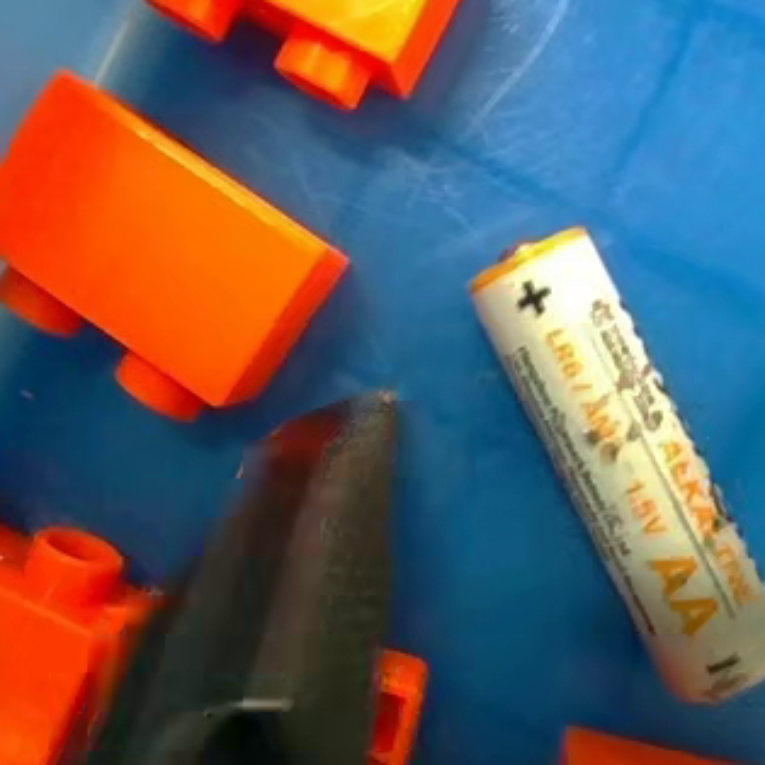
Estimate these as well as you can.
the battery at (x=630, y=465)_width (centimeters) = 1.4
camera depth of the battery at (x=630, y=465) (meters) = 0.101
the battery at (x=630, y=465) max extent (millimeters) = 53
